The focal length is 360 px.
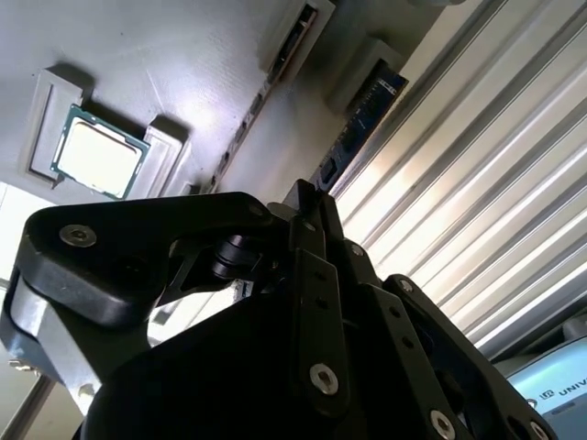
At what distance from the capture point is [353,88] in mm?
158

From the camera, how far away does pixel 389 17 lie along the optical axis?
159 mm

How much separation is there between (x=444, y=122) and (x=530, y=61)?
0.047 meters

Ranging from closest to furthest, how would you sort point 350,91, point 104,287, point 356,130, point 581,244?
1. point 104,287
2. point 356,130
3. point 350,91
4. point 581,244

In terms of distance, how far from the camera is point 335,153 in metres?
0.145

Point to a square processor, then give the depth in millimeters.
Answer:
[96,154], 172 millimeters

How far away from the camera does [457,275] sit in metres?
0.244

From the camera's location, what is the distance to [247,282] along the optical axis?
0.109 metres

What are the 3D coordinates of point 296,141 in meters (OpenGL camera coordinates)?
(0.002, 0.040, -0.185)

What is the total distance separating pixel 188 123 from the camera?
178 millimetres

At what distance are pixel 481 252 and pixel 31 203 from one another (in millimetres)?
273

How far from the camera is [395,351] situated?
7.5 centimetres

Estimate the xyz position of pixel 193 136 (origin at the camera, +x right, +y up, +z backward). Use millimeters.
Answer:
(-49, 42, -181)

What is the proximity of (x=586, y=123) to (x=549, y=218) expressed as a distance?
0.196ft

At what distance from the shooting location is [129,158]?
17.4 centimetres

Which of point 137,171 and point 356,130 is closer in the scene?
point 356,130

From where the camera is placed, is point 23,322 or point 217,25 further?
point 217,25
